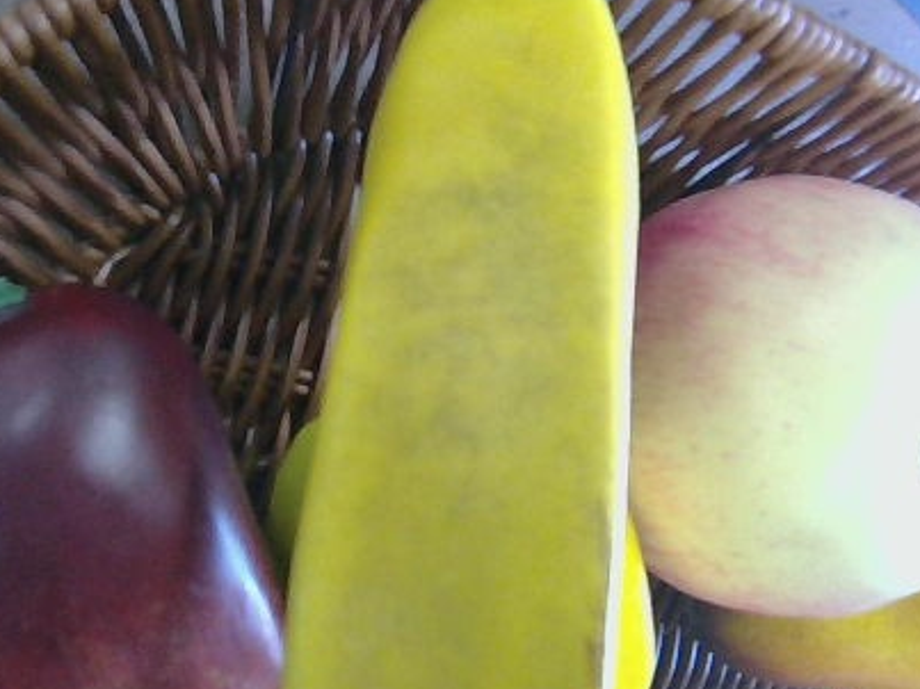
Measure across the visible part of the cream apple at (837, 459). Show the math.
True span ≈ 7.6 cm
Edge pixels: (837, 181), (837, 614)
Span in pixels = 614 − 181 = 433 px
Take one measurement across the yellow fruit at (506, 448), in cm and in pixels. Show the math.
True span ≈ 3.5 cm
Edge pixels: (320, 437), (625, 455)
Span in pixels = √((625 − 320)² + (455 − 437)²) = 306 px
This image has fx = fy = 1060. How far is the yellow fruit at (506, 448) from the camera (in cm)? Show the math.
Distance from the camera = focal length × true span / span in pixels = 1060 × 3.5 / 306 = 12.1 cm
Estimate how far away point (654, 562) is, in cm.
19.8
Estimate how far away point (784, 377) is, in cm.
16.9
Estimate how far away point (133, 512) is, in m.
0.146
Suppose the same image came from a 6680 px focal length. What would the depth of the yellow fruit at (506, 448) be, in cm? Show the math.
Distance from the camera = focal length × true span / span in pixels = 6680 × 3.5 / 306 = 76.4 cm
